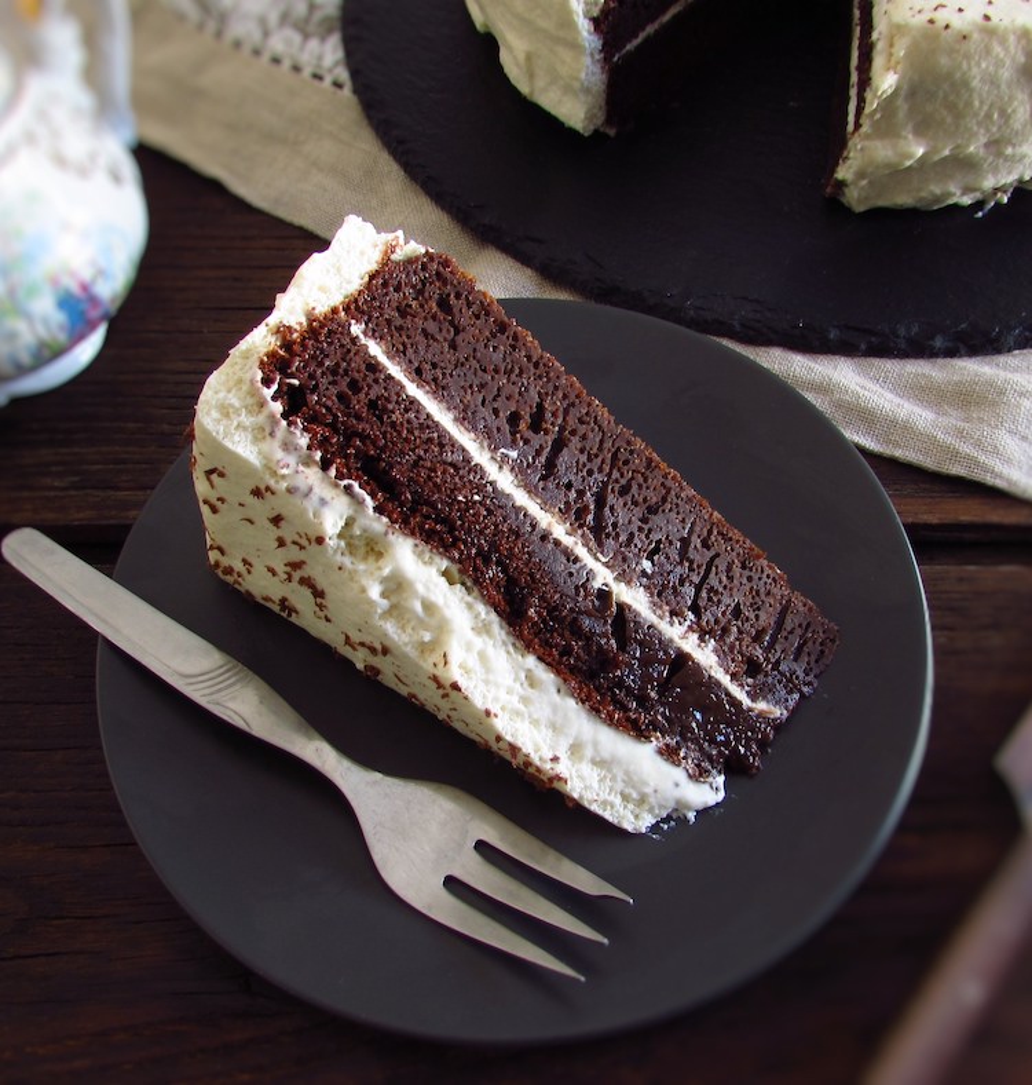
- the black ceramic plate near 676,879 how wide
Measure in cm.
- Approx. 19.0 centimetres.
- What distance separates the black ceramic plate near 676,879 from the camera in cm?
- Approx. 43.4 centimetres.
